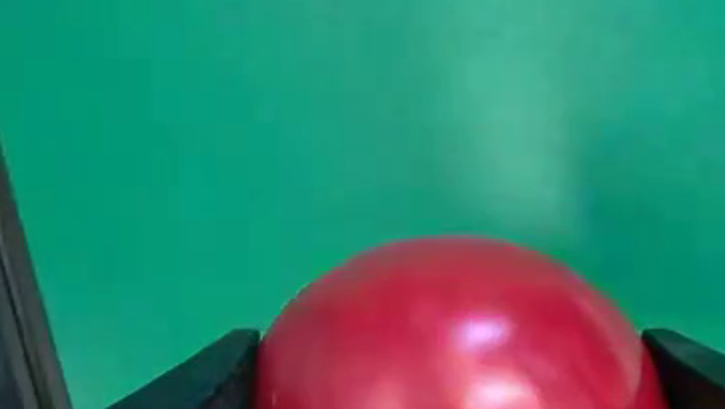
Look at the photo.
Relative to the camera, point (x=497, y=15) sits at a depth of 17.4 centimetres.
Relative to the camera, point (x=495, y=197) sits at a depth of 17.3 centimetres.
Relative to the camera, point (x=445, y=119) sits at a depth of 17.8 centimetres.
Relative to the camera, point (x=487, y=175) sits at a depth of 17.4 centimetres.
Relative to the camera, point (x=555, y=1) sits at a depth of 16.9 centimetres.
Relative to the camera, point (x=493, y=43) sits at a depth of 17.4 centimetres.
